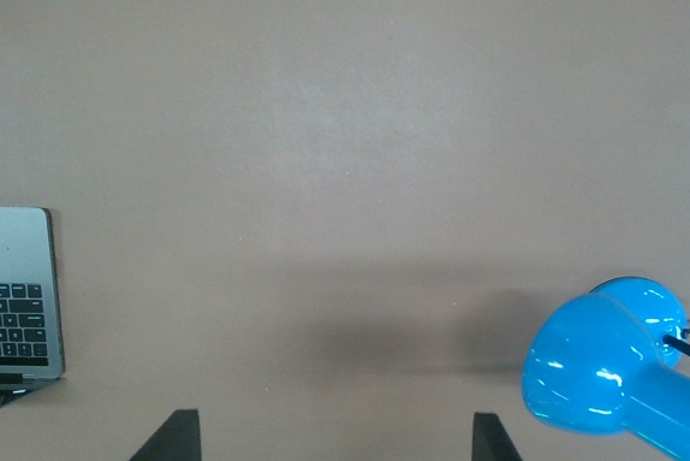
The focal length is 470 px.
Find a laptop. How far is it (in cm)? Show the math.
Location: (23, 330)
Edge pixels: (24, 207), (24, 394)
Apparent size = 394 - 207 = 187 px
True size ~ 23.2 cm
Depth = focal length * true size / apparent size = 470 * 23.2 / 187 = 58.3 cm
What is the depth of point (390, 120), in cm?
53.5
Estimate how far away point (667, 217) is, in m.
0.55
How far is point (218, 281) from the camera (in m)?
0.56
